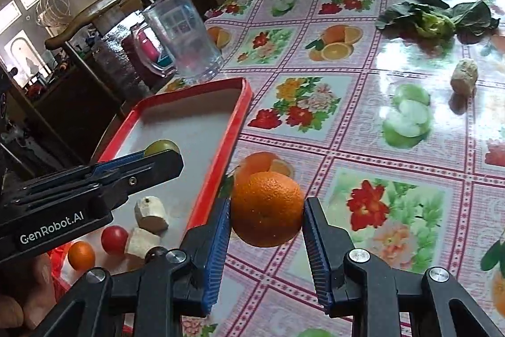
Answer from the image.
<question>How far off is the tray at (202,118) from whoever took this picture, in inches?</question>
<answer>14.0 in</answer>
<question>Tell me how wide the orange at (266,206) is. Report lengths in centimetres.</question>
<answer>3.1 cm</answer>
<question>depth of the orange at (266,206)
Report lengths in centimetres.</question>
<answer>11.1 cm</answer>
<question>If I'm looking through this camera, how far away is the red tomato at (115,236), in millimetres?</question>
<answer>230 mm</answer>
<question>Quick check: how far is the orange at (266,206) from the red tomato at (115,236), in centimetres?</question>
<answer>20.4 cm</answer>
